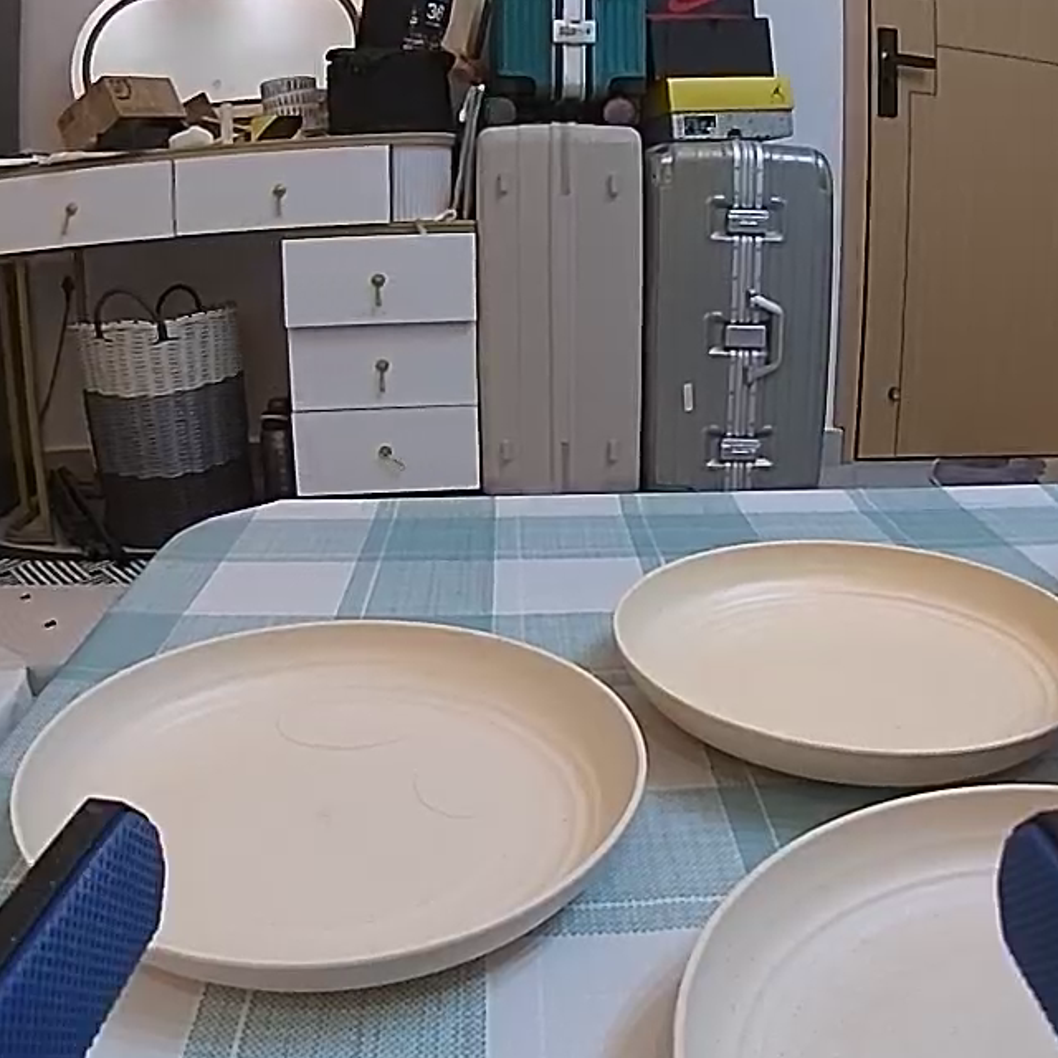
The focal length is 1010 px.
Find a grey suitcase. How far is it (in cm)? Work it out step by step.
Pixel: (738, 222)
Opposite edges: (646, 314), (827, 316)
Span in pixels = sqrt((827 - 646)^2 + (316 - 314)^2) = 181 px
True span: about 43.1 cm
Depth = focal length * true span / span in pixels = 1010 * 43.1 / 181 = 240.5 cm
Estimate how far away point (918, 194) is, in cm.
288.1
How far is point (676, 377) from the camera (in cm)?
231.0
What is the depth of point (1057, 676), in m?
0.453
